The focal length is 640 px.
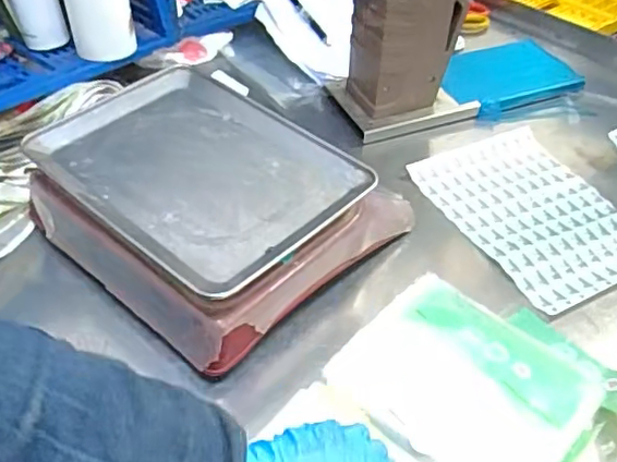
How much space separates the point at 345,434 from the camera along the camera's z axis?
498 millimetres

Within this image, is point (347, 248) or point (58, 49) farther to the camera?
point (58, 49)

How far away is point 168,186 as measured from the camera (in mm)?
671

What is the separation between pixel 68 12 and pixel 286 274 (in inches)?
21.68

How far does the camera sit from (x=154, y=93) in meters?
0.777

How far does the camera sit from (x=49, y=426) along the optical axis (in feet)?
1.189

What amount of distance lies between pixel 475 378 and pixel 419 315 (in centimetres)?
8.4

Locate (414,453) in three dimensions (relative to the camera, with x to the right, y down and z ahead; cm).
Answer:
(9.2, 19.3, 55.5)

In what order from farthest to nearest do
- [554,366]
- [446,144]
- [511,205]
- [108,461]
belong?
[446,144]
[511,205]
[554,366]
[108,461]

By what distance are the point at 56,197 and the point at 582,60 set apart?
0.873 meters

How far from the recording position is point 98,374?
39.3 centimetres

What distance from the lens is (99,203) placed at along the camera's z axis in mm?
644

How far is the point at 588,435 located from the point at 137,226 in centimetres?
45.9

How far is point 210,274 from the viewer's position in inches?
22.77

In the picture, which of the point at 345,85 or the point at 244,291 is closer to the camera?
the point at 244,291

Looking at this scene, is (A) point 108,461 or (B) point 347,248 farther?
(B) point 347,248

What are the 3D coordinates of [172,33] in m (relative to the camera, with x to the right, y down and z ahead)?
(-0.210, -0.306, 0.989)

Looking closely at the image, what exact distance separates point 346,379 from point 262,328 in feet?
0.303

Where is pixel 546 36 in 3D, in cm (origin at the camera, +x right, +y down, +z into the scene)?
(41.6, -33.9, 111.7)

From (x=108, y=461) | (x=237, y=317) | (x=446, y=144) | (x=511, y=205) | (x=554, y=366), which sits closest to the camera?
(x=108, y=461)

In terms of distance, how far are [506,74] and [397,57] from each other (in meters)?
0.240

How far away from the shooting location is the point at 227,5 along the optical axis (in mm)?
1058

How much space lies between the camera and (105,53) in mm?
932
